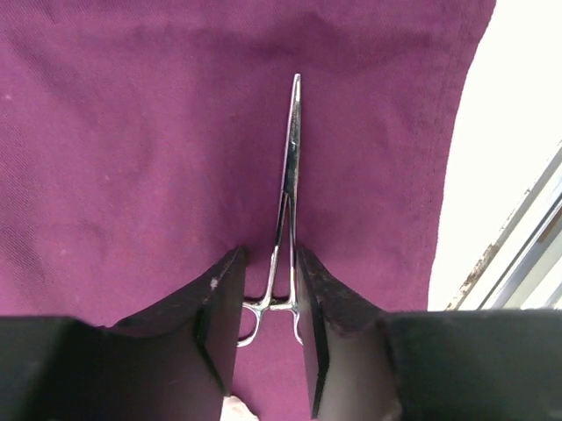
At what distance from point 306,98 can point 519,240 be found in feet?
0.398

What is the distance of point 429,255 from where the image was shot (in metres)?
0.152

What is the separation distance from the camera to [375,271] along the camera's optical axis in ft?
0.504

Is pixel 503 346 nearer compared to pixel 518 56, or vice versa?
pixel 503 346

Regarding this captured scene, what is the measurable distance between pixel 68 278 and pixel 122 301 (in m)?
0.024

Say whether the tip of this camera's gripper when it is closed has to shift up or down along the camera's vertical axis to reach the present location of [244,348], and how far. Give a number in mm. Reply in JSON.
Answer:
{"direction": "down", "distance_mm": 49}

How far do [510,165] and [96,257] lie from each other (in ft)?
0.578

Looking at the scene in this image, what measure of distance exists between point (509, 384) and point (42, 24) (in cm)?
14.3

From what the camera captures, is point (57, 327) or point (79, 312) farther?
point (79, 312)

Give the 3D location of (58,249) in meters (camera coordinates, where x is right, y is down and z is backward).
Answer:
(-0.092, 0.014, -0.140)

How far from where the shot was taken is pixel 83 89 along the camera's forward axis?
0.115 meters

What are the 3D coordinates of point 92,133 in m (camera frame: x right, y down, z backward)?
(-0.068, -0.029, -0.121)

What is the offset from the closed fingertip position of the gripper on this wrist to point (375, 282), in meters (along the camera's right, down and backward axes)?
(0.048, 0.015, -0.007)

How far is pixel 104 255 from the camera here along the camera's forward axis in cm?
14.3

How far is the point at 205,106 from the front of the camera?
120 mm

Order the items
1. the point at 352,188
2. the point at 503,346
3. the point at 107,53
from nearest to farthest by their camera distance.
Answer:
the point at 503,346
the point at 107,53
the point at 352,188

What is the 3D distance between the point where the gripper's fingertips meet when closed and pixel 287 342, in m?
0.050

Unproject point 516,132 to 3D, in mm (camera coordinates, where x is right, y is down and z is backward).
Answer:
(92, -33, -135)

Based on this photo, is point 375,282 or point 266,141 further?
point 375,282

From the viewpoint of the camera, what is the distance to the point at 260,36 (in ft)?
0.366

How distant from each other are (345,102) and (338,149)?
0.017 metres

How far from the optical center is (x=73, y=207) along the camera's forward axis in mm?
133

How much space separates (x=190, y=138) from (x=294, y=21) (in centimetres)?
5.3

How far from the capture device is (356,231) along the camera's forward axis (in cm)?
14.5

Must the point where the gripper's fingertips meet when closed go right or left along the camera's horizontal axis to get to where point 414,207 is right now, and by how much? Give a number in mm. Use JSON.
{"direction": "right", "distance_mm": 60}

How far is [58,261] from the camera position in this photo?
5.59 inches

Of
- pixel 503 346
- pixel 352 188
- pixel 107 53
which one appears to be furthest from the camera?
pixel 352 188
